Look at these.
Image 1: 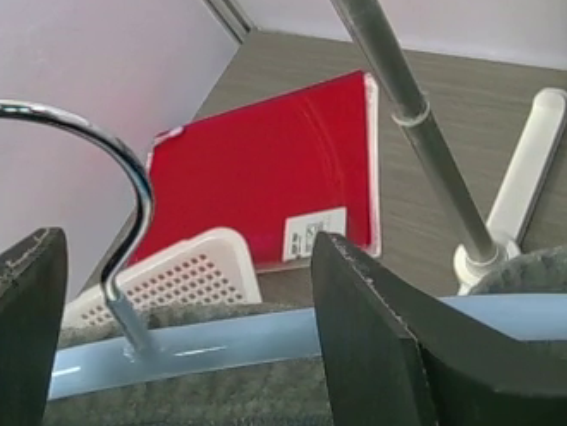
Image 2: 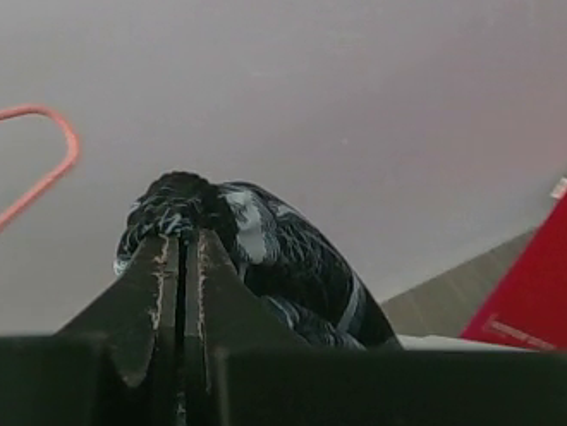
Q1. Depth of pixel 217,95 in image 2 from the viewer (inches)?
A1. 21.4 inches or so.

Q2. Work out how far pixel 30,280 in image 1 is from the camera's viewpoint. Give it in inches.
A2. It's about 4.4 inches away.

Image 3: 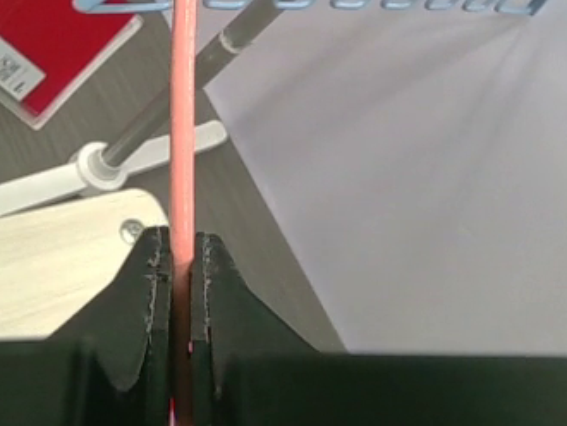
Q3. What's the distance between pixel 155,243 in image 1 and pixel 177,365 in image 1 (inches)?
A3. It's about 27.1 inches.

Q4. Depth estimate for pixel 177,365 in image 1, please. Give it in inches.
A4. About 6.7 inches from the camera.

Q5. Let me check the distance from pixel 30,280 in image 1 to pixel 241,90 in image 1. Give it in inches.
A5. The distance is about 32.8 inches.

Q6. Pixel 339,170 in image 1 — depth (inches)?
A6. 30.3 inches from the camera.

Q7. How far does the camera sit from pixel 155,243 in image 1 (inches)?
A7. Looks like 33.3 inches.

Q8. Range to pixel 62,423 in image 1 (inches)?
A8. Depth: 6.8 inches.

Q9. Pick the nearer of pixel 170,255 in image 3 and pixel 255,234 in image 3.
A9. I'd say pixel 170,255 in image 3.

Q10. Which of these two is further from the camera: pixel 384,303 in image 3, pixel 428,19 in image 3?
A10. Pixel 384,303 in image 3, I'd say.

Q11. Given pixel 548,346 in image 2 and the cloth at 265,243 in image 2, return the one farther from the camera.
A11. I'd go with pixel 548,346 in image 2.

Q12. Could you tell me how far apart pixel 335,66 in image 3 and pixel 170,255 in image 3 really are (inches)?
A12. The distance is about 25.0 inches.

